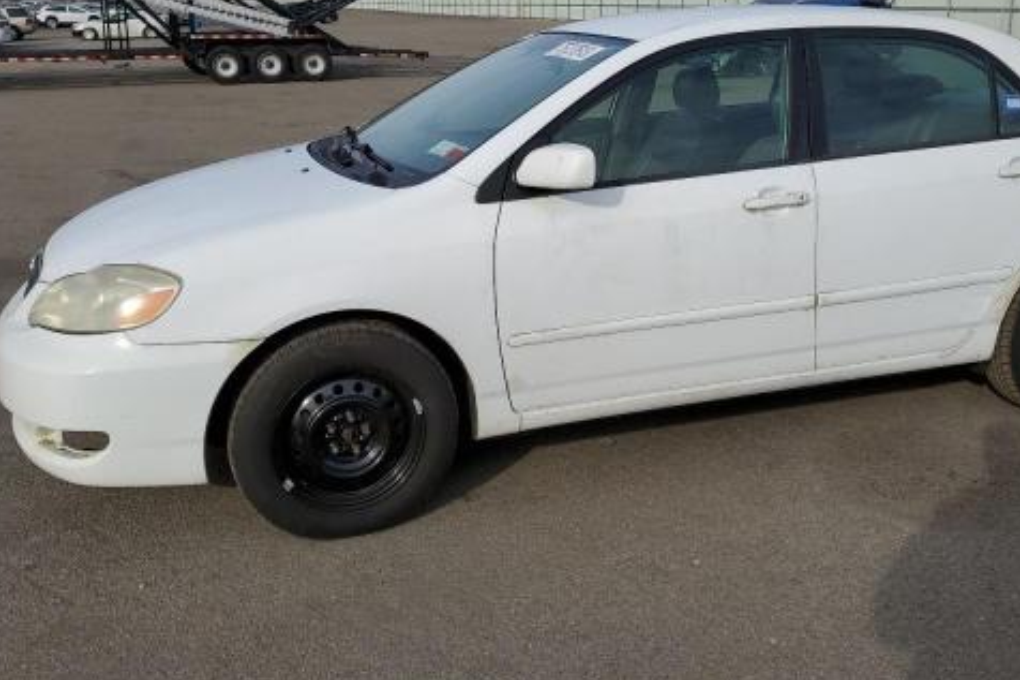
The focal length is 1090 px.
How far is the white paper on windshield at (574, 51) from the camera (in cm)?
401.2
